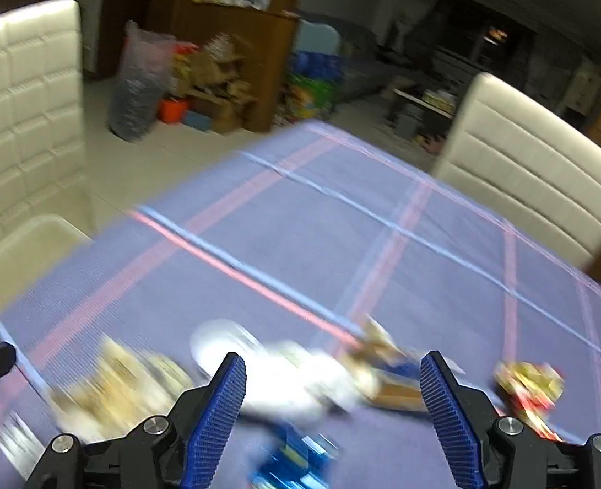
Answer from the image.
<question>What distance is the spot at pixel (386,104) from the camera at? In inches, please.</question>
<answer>151.1 inches</answer>
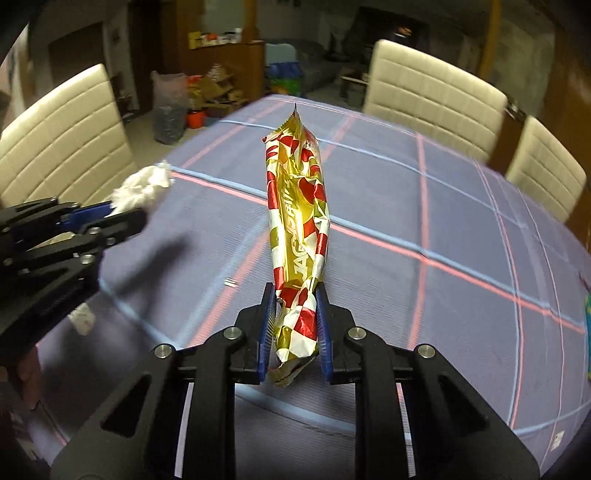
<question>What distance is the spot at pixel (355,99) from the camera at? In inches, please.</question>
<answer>103.6 inches</answer>
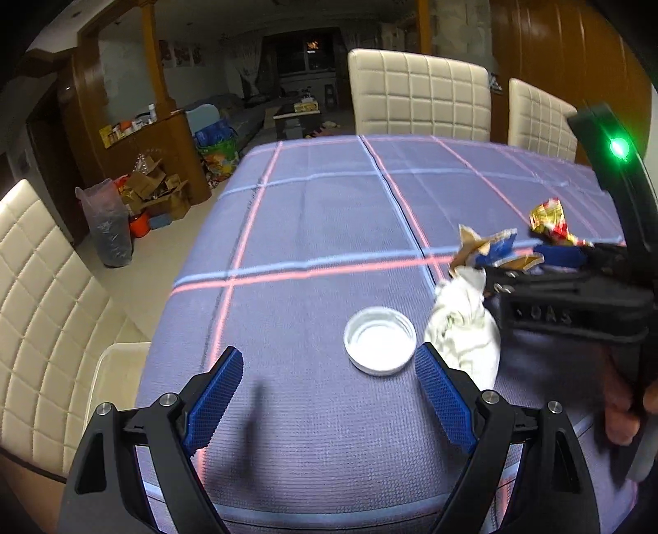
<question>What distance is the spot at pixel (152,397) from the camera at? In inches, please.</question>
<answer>4.9 inches</answer>
